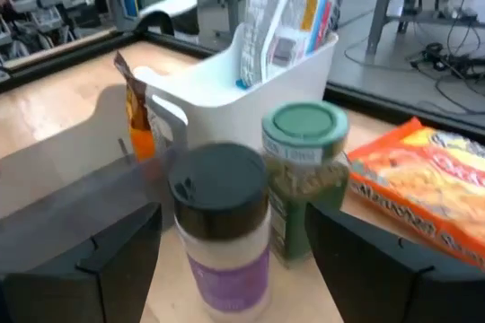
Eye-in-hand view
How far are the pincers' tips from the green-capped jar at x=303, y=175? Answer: 6.4 cm
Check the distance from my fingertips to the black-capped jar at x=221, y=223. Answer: 1.4 cm
